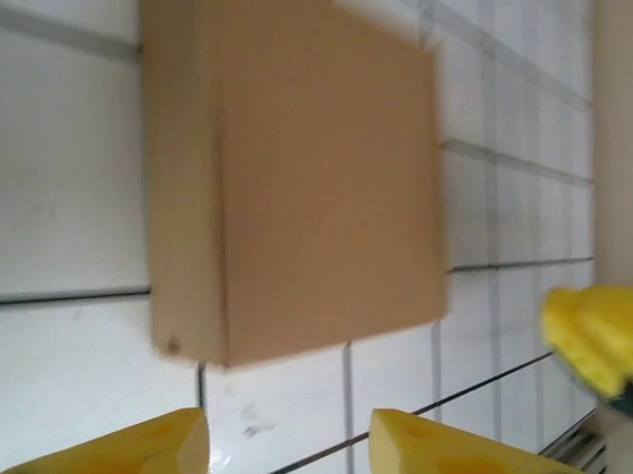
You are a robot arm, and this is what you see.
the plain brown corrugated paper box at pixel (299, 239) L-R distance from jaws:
right 5 mm
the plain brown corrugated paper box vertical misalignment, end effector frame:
up 6 mm
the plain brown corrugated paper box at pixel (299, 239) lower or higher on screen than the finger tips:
higher
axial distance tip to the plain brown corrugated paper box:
91 mm
